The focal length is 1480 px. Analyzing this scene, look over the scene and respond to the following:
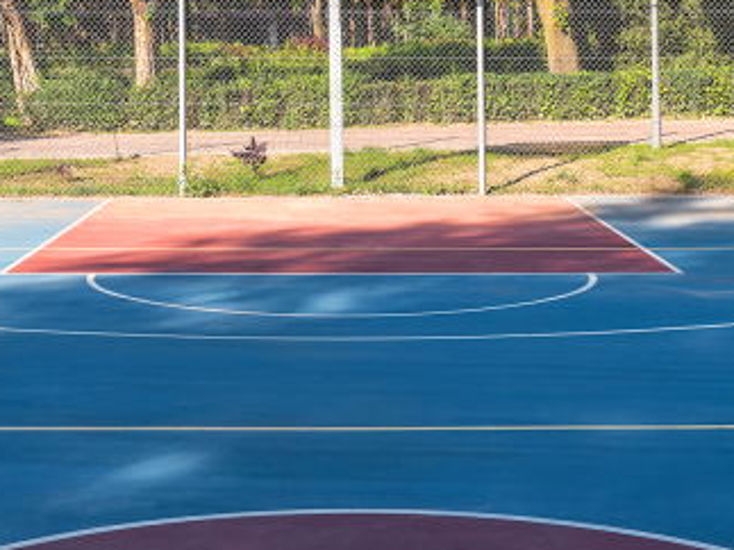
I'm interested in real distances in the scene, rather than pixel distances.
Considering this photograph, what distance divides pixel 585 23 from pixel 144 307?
832 cm

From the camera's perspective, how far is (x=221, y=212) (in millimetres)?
14374

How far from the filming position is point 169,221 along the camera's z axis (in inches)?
542

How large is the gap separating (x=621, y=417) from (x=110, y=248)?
6178 mm

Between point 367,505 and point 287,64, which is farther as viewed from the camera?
point 287,64

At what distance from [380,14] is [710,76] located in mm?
3739

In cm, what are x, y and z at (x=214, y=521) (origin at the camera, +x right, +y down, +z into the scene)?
(-55, 88, 540)

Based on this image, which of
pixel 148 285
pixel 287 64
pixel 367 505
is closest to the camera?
pixel 367 505

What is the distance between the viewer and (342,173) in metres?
16.0

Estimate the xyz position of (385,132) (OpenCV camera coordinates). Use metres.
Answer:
(0.19, -1.61, 16.70)

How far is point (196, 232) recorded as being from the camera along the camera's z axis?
13.0 meters

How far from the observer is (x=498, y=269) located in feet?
36.7

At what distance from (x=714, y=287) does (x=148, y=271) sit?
13.3 feet

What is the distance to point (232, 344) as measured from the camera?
849 cm

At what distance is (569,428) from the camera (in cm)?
677

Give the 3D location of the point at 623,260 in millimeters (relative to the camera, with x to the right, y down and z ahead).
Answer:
(1973, -130, 11664)

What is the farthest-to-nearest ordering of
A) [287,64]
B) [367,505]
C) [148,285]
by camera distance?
1. [287,64]
2. [148,285]
3. [367,505]

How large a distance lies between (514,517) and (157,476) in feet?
4.70

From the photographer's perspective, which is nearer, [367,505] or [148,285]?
[367,505]

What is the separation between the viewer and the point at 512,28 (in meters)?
16.1

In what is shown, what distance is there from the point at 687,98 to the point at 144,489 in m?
12.1

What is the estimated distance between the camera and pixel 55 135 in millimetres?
16091

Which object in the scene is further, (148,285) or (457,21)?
(457,21)
